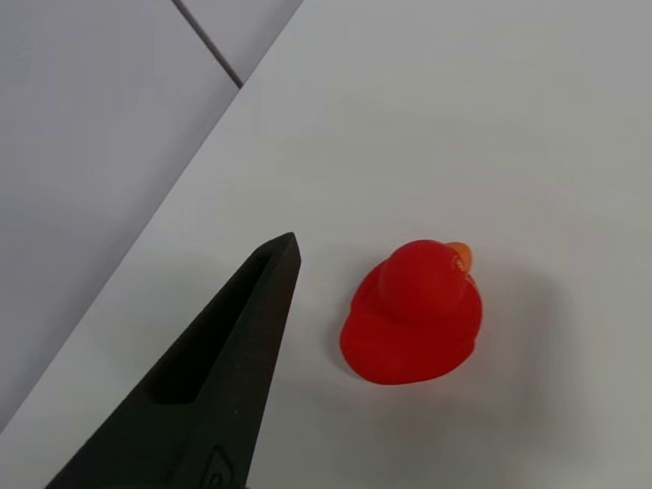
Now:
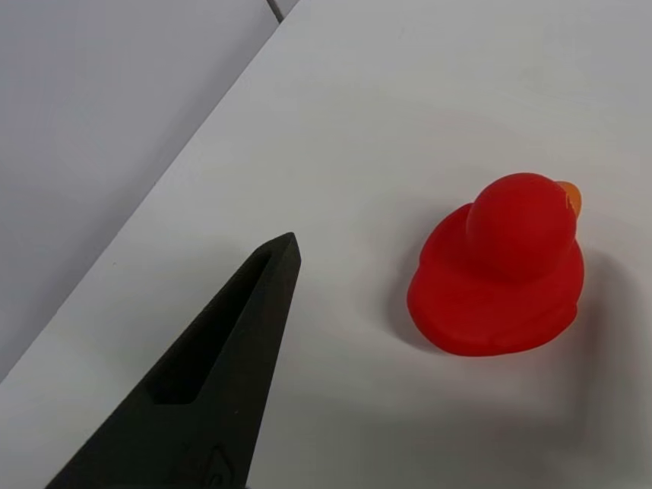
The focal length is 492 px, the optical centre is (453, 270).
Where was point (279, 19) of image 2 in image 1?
[238, 85]
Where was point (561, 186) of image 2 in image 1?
[453, 247]
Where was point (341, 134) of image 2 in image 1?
[291, 191]
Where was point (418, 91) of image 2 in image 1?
[357, 152]
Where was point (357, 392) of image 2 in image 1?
[304, 415]
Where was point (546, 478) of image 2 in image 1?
[454, 481]
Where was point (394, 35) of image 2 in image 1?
[337, 100]
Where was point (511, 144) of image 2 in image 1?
[433, 199]
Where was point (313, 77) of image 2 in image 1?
[267, 139]
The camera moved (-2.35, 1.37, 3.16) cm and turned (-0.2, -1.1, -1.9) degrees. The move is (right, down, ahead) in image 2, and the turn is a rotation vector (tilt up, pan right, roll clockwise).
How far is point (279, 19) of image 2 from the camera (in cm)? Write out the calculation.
In image 1: (238, 85)
Lens distortion: small
With the camera's turn undone = (238, 85) rotated by (0.2, 1.1, 1.9) degrees = (255, 78)
Parallax in y = 78 − 19 = 59 px
Pixels from centre = 78 − 270 = -192 px
Depth = (focal length × move down − pixels from centre × move ahead) / parallax = (492 × 1.37 − (-192) × 3.16) / 59 = (674.04 − (-606.72)) / 59 = 1280.76 / 59 = 21.7 cm
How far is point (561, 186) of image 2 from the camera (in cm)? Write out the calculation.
In image 1: (453, 247)
Lens distortion: small
With the camera's turn undone = (453, 247) rotated by (0.2, 1.1, 1.9) degrees = (463, 245)
Parallax in x = 463 − 561 = -98 px
Pixels from centre = 463 − 453 = 10 px
Depth = (focal length × move right − pixels from centre × move ahead) / parallax = (492 × (-2.35) − 10 × 3.16) / (-98) = (-1156.2 − 31.6) / (-98) = -1187.8 / (-98) = 12.1 cm
